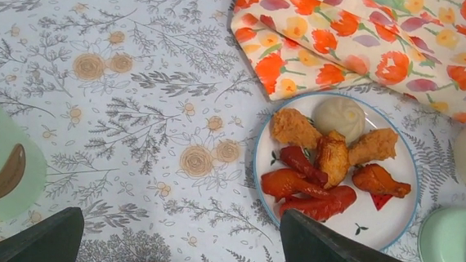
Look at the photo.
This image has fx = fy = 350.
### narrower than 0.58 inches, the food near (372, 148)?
Nope.

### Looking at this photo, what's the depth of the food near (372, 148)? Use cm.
Around 41.1 centimetres.

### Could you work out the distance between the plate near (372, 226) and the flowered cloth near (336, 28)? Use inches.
Around 10.0 inches.

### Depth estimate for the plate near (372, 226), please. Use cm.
Around 41.3 centimetres.

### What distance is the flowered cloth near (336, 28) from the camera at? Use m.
Around 0.449 metres.

